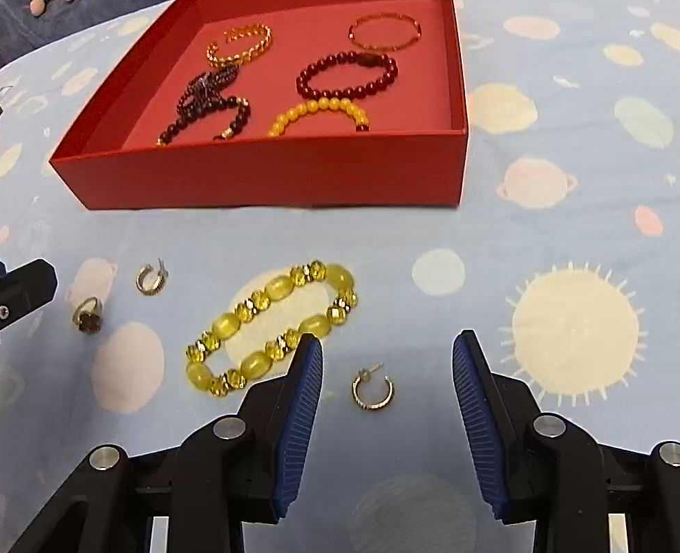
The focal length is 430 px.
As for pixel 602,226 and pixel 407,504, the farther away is pixel 602,226.
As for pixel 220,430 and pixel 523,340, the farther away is pixel 523,340.
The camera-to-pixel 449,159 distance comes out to 18 cm.
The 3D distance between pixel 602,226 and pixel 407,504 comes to 16 cm.
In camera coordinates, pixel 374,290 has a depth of 20 cm.
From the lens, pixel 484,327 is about 18 cm away.
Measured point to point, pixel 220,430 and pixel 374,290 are 12 cm apart.
